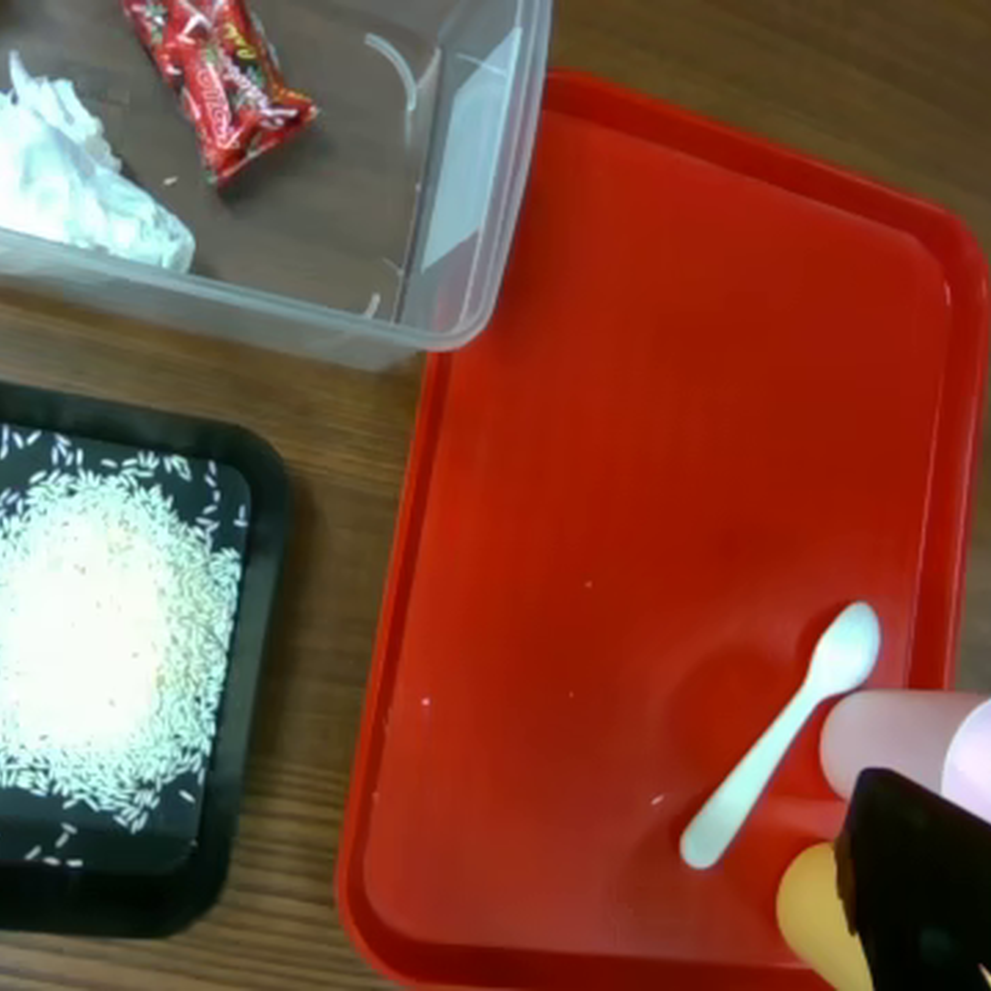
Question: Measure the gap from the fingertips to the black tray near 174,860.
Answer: 29 cm

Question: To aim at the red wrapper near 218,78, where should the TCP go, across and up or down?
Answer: left by 8 cm; up by 7 cm

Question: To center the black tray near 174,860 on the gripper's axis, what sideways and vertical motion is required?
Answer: left by 9 cm; down by 21 cm

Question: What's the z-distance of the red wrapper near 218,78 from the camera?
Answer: 35 cm

